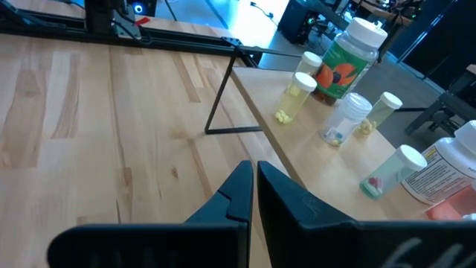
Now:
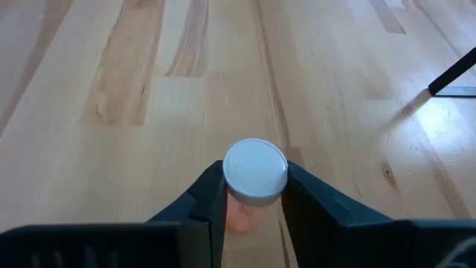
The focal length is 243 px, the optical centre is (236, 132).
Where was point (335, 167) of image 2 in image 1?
[148, 173]
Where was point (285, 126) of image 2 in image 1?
[123, 158]
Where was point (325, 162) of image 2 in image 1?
[143, 172]
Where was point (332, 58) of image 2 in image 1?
[154, 119]
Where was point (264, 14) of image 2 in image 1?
[116, 96]
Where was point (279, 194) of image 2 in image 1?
on the gripper
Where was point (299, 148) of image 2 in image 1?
[130, 167]
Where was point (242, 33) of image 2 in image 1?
[100, 110]
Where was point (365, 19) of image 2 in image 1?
[179, 96]
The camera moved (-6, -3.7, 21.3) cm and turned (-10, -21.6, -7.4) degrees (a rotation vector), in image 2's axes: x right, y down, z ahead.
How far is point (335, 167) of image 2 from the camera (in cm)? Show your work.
In image 1: (148, 173)
Lens distortion: small
Corrected for the turn = (148, 173) rotated by (10, 21.6, 7.4) degrees = (242, 124)
Disparity in x = 242 - 335 = -93 px
Pixels from centre = 242 - 236 = 6 px
Depth = (focal length · move right - pixels from centre · move ahead) / disparity = (243 · (-6) - 6 · 21.3) / (-93) = (-1458 - 127.8) / (-93) = -1585.8 / (-93) = 17.1 cm
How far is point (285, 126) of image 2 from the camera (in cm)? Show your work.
In image 1: (123, 158)
Lens distortion: small
Corrected for the turn = (123, 158) rotated by (10, 21.6, 7.4) degrees = (222, 107)
Disparity in x = 222 - 285 = -63 px
Pixels from centre = 222 - 236 = -14 px
Depth = (focal length · move right - pixels from centre · move ahead) / disparity = (243 · (-6) - (-14) · 21.3) / (-63) = (-1458 - (-298.2)) / (-63) = -1159.8 / (-63) = 18.4 cm
